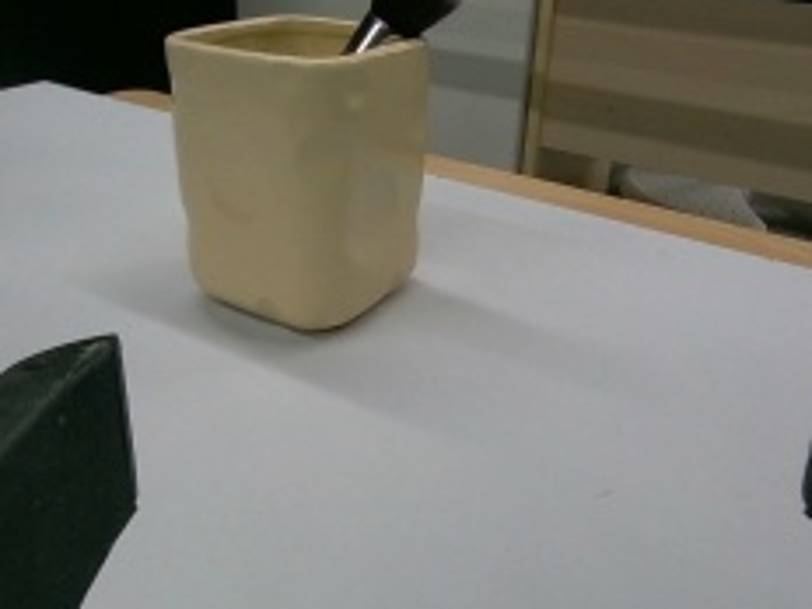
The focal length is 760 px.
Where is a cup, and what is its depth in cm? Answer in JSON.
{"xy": [299, 117], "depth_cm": 26.3}
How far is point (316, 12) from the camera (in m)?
1.671
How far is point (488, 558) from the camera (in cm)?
21.5
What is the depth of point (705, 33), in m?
1.306
